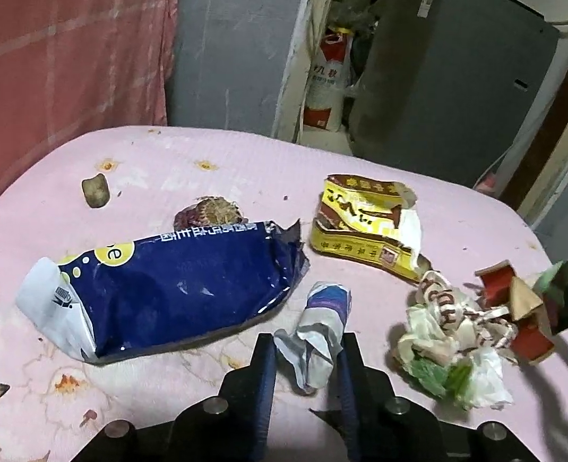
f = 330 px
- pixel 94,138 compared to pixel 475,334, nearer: pixel 475,334
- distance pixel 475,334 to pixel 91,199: 22.2 centimeters
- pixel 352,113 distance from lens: 143.5 centimeters
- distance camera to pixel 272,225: 15.9 centimeters
